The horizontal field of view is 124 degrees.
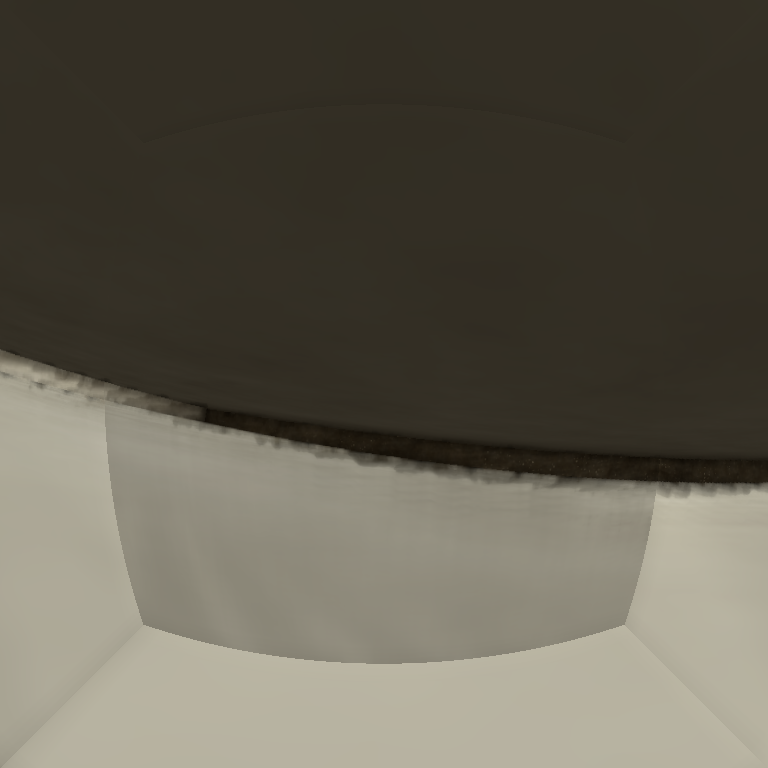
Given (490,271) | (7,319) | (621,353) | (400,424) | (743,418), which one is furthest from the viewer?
(400,424)

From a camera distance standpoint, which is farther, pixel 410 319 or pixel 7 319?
pixel 7 319

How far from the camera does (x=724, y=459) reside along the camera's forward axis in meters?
0.991

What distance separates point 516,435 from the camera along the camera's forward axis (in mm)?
851

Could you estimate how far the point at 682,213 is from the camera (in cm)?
7.4

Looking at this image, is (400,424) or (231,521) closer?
(231,521)

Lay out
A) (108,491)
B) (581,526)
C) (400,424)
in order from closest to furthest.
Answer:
(108,491)
(581,526)
(400,424)

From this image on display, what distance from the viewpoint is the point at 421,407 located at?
58.2 centimetres

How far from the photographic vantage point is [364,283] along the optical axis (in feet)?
0.564

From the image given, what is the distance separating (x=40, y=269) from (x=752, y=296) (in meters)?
0.436

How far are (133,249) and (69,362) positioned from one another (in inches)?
45.63

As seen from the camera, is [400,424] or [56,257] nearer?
[56,257]

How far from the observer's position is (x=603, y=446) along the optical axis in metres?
0.886

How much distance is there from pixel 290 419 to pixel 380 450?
46.2 cm

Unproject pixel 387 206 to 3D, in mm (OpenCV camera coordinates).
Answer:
(1, -60, 110)

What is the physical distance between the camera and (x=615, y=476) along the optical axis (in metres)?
1.237

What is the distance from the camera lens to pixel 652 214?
3.18 inches

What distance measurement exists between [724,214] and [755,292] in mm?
63

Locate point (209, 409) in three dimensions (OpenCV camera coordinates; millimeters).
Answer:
(-1222, 179, 2287)

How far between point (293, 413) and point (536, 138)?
3.949 feet

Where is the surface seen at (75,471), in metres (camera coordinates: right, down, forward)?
(-0.079, 0.022, 0.065)

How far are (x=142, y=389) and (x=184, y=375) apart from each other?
119.0cm

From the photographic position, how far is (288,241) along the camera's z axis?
0.458ft
